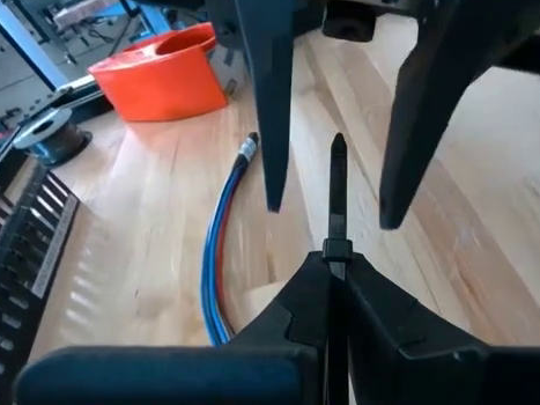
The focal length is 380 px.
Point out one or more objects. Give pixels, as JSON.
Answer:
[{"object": "thin black ziptie", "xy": [335, 183]}]

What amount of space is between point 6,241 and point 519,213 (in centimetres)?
31.7

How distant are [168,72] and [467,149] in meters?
0.279

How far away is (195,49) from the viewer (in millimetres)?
349

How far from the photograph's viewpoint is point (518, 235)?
0.170 metres

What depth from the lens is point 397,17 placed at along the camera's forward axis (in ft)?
1.252

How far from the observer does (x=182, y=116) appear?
0.396 m

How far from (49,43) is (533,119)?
4420 mm

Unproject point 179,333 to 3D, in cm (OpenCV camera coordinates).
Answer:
(-4.9, 7.2, 20.8)

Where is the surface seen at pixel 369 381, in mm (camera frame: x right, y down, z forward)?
(20, 36, 73)

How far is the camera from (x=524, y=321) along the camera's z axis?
0.144 metres

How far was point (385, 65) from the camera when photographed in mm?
324

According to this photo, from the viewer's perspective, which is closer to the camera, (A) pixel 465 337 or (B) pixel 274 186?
(A) pixel 465 337

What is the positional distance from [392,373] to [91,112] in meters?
0.518

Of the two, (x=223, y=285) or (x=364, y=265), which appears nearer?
(x=364, y=265)

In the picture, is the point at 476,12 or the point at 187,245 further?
the point at 187,245

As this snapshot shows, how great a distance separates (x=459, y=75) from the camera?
0.346 ft

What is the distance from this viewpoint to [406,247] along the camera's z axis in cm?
19.0
